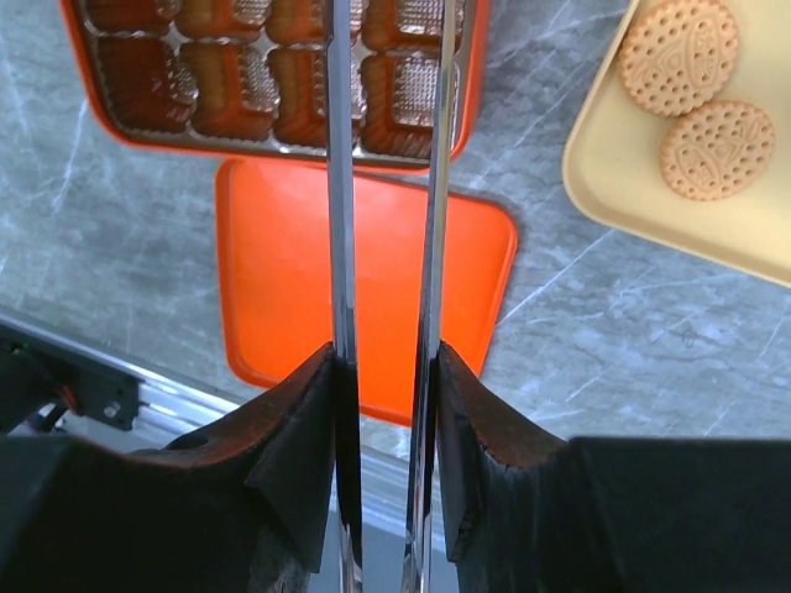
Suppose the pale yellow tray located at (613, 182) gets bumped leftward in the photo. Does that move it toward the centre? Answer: yes
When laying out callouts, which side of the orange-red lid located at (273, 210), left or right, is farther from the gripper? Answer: left
